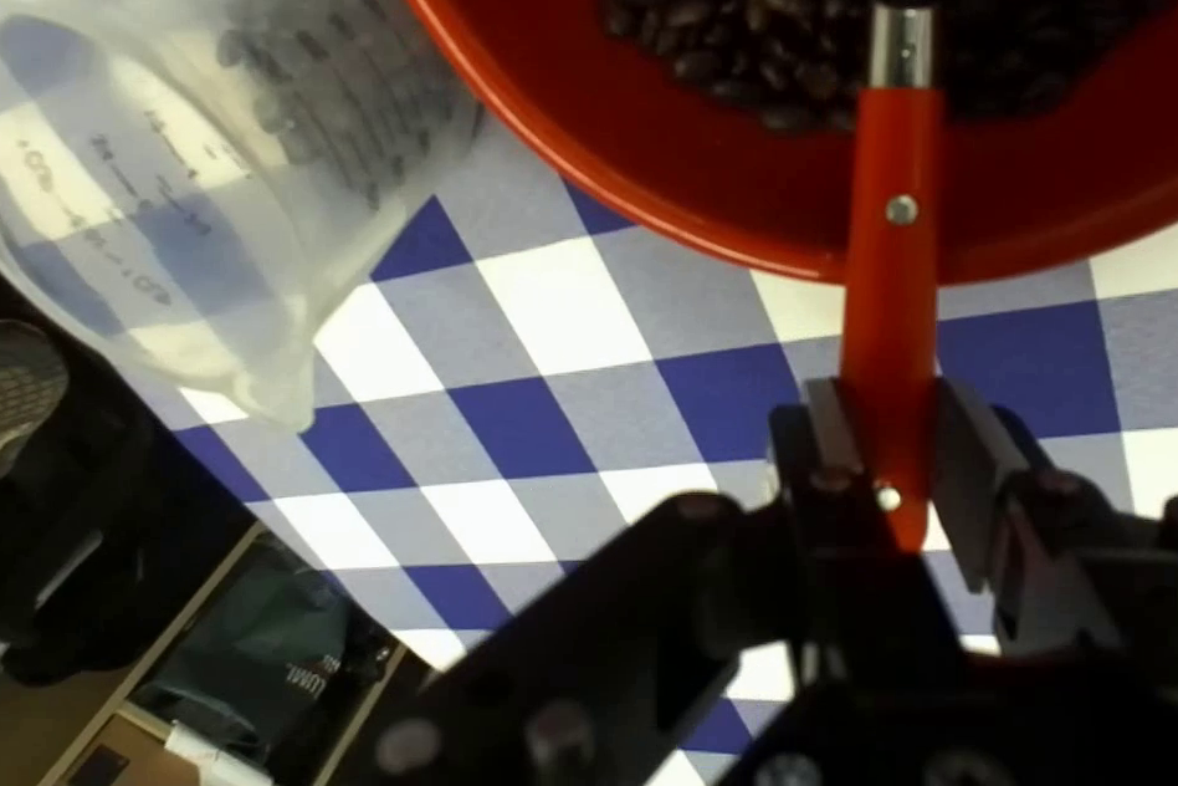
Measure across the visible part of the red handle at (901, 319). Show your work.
Actual size ≈ 1.5 cm
Opposite edges: (845, 318), (936, 320)
Apparent size = √((936 - 845)² + (320 - 318)²) = 91 px
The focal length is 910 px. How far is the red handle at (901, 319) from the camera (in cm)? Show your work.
Depth = focal length · actual size / apparent size = 910 · 1.5 / 91 = 15.0 cm
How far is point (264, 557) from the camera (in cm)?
161.4
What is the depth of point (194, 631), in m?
1.483
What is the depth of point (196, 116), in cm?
16.0
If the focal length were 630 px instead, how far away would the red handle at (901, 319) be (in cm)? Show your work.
Depth = focal length · actual size / apparent size = 630 · 1.5 / 91 = 10.4 cm
